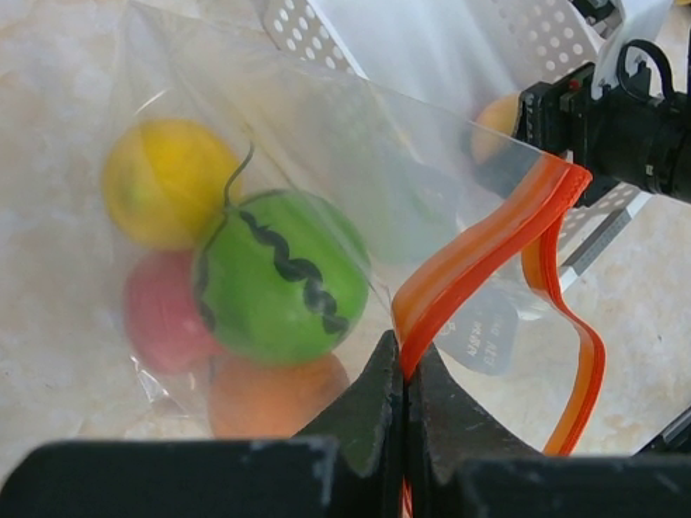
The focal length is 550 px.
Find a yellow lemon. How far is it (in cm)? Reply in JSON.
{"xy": [169, 167], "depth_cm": 33.0}
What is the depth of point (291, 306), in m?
0.316
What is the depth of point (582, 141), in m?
0.351
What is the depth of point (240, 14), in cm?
39.1
